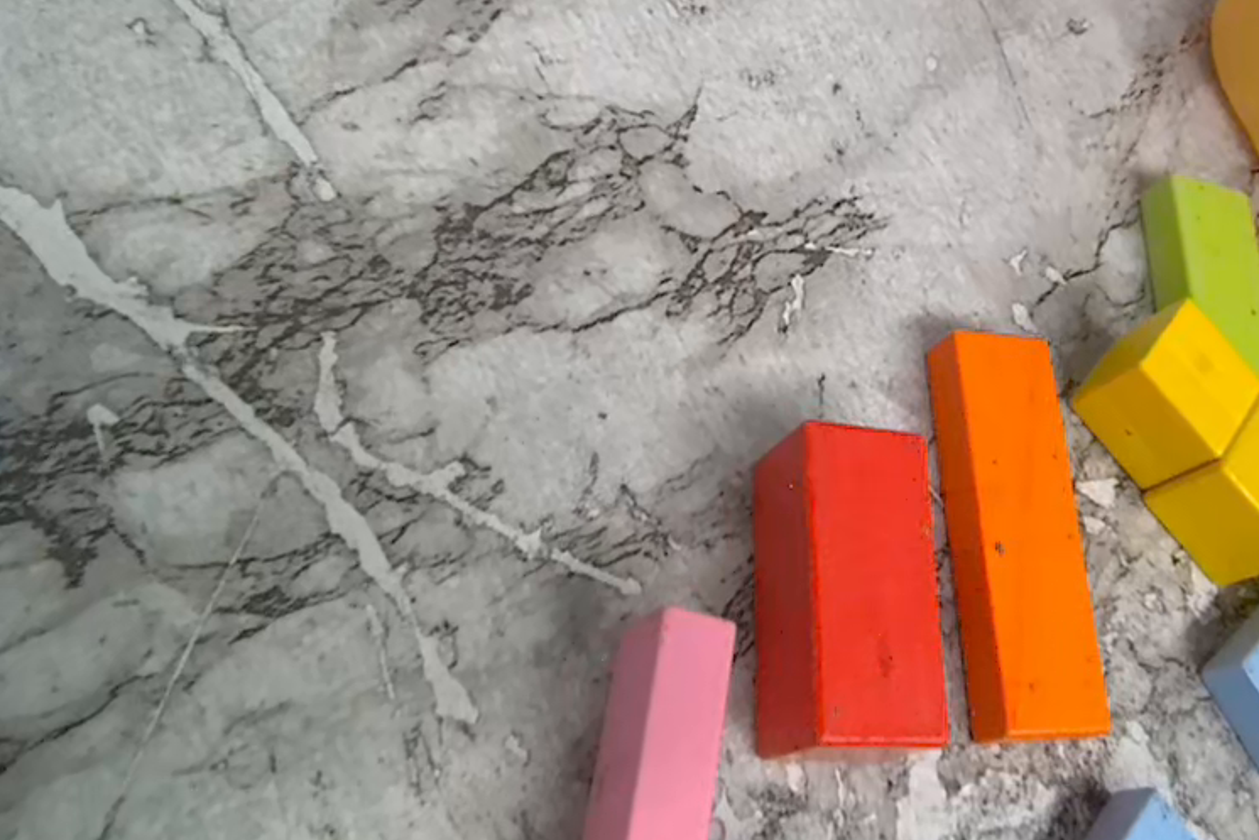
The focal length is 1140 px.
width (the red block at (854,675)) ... 0.035 m.
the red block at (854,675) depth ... 0.210 m.
